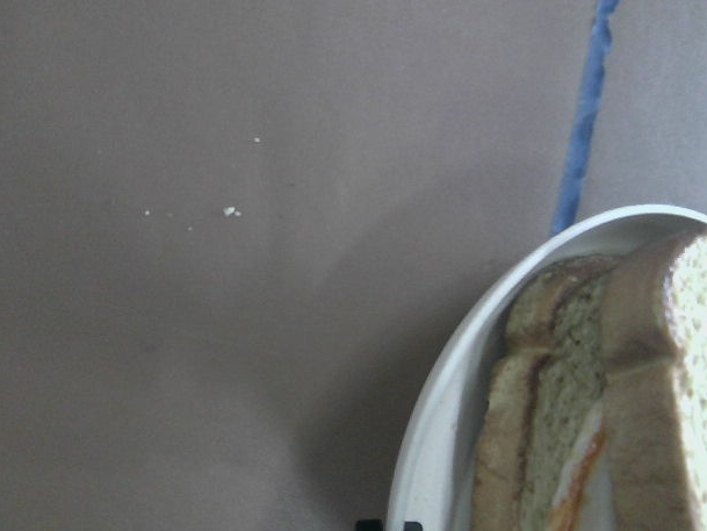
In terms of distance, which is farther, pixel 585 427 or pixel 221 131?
pixel 221 131

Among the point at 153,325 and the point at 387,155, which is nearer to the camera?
the point at 153,325

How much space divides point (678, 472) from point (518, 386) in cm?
5.0

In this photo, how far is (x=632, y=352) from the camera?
0.149 metres

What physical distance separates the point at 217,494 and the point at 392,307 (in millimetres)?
95

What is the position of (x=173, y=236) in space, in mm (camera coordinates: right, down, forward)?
(-62, -10, 187)

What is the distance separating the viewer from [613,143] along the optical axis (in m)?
0.247

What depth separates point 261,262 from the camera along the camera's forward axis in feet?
0.646

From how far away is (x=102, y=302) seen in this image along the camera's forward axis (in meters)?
0.180

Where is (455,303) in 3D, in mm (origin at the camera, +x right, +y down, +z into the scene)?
(42, 16, 225)

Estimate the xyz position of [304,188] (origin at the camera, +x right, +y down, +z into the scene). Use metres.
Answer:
(-0.018, -0.029, 0.201)

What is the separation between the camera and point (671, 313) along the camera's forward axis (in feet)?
0.472

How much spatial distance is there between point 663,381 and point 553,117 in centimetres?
13.4

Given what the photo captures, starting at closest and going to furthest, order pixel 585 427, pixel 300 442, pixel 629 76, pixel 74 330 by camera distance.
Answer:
1. pixel 585 427
2. pixel 74 330
3. pixel 300 442
4. pixel 629 76

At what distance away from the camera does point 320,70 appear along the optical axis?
200 millimetres

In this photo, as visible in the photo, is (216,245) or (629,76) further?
(629,76)

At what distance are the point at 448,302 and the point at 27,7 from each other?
180 millimetres

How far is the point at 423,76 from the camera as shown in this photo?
0.214 metres

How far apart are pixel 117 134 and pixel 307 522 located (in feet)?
0.514

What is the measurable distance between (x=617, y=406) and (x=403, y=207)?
0.342ft

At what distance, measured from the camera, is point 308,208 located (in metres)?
0.202

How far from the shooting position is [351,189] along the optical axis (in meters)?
0.207

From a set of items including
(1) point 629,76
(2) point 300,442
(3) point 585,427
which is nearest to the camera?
(3) point 585,427
